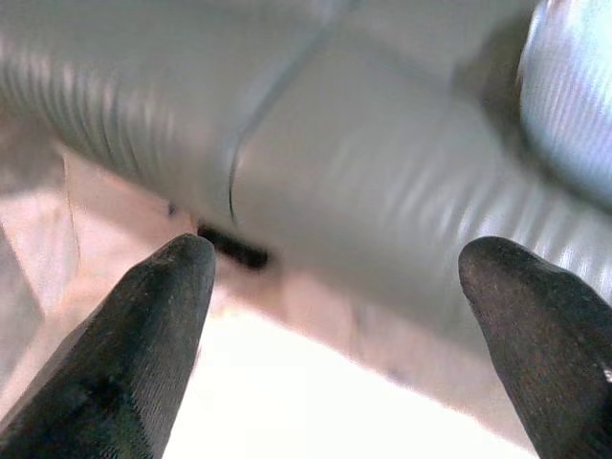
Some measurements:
the point at (300,108) observed depth (mm) = 422
the point at (468,425) observed depth (mm) = 679
the point at (226,172) observed depth (mm) = 404
